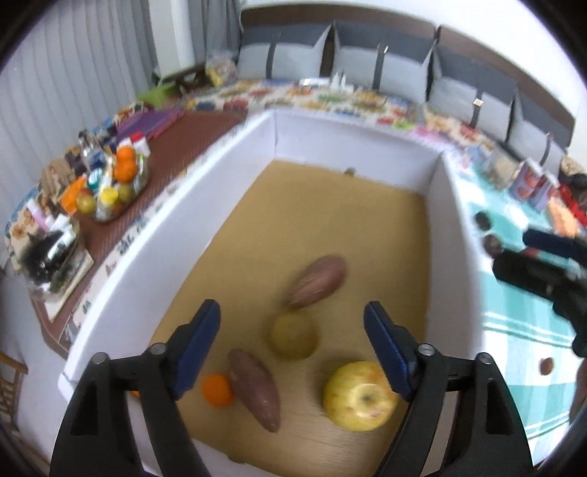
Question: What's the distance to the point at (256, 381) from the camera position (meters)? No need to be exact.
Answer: 0.17 m

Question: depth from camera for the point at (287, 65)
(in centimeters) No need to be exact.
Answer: 99 cm

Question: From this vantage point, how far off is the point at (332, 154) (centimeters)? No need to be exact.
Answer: 37 cm

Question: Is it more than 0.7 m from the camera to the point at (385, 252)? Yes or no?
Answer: no

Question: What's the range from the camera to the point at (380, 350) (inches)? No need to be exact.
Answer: 3 in

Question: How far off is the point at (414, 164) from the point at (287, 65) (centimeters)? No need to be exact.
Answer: 113 cm

